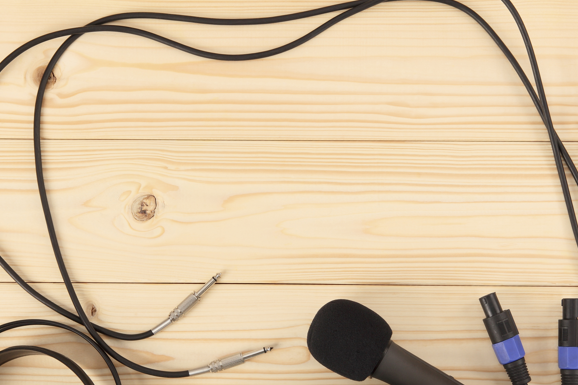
Input: Less than 34 centimetres between the lens and the silver jack plug at column 186, row 304?
Output: no
Input: Pixel column 385, row 43 is how far from the camera? Give it in centimeters.
Output: 70.6 centimetres
Input: depth of pixel column 348, row 42
Give it in centimeters.
Output: 70.6 centimetres
Input: How far back from the lens is pixel column 208, row 19? Give it in centimeters.
Output: 69.6 centimetres
Input: How far does the camera sit from pixel column 15, row 234? Give it in centimeters.
Output: 69.6 centimetres
Input: Roughly how far is the silver jack plug at column 186, row 304 from pixel column 208, row 19 in the actual scene? Give it in centimeters.
Output: 28.5 centimetres
